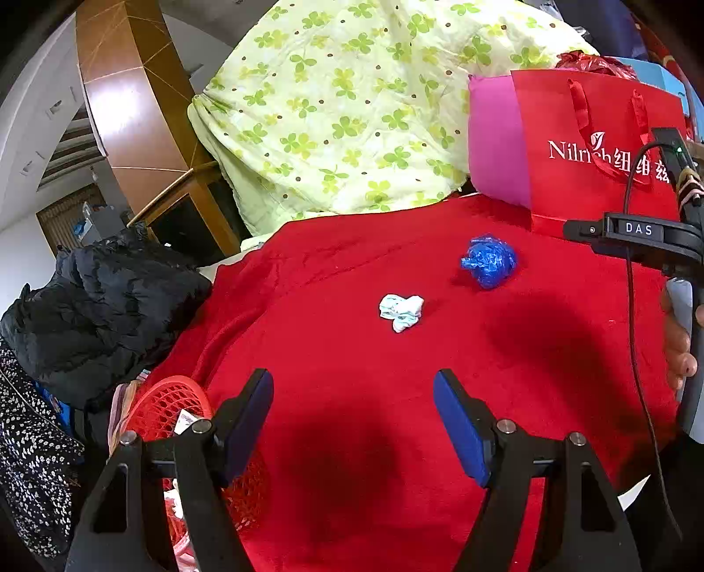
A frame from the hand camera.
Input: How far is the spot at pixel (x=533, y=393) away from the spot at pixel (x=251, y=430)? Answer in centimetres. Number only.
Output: 29.1
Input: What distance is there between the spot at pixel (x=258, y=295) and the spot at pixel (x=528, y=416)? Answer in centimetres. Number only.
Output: 62.4
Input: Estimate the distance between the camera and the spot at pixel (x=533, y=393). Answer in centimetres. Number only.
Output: 24.0
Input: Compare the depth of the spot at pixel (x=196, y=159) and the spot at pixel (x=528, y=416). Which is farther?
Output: spot at pixel (x=196, y=159)
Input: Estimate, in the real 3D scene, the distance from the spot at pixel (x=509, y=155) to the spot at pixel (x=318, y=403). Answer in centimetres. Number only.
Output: 64.2
